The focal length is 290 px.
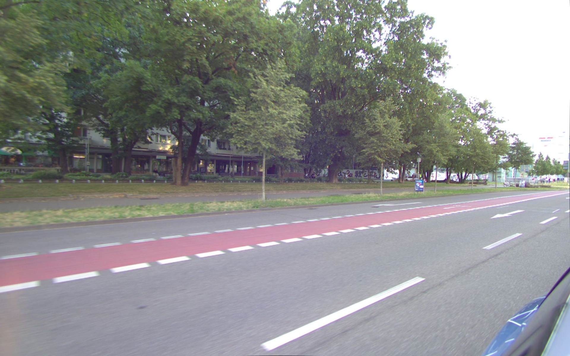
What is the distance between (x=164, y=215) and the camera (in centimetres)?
1004

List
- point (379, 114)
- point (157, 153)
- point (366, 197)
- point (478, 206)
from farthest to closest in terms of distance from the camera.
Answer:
point (157, 153)
point (379, 114)
point (366, 197)
point (478, 206)

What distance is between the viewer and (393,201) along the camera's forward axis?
18082 millimetres

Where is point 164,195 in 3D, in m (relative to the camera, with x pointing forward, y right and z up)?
(15.63, -6.20, -1.07)

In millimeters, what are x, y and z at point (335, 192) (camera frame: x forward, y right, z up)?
(22177, 4048, -1321)

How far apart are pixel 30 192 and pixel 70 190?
1578 millimetres

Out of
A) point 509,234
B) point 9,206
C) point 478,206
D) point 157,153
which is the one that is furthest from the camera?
point 157,153

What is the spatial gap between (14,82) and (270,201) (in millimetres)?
10045

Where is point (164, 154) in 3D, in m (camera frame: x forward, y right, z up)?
(49.31, -19.62, 3.30)

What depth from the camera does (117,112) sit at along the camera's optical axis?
66.9ft

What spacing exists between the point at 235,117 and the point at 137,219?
6226mm

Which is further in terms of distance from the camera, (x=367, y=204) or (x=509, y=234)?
(x=367, y=204)

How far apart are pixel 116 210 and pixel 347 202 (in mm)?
11151

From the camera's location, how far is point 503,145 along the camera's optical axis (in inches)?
1504

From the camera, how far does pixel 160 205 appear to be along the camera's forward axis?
12442 millimetres

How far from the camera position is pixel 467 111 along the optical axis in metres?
43.0

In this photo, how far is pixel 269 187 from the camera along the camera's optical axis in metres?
21.3

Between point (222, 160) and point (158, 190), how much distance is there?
148 ft

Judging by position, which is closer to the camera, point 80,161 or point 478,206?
point 478,206

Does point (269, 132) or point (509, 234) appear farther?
point (269, 132)

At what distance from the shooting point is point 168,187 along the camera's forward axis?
689 inches

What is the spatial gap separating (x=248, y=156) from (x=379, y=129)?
4333 centimetres

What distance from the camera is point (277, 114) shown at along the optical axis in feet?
43.9
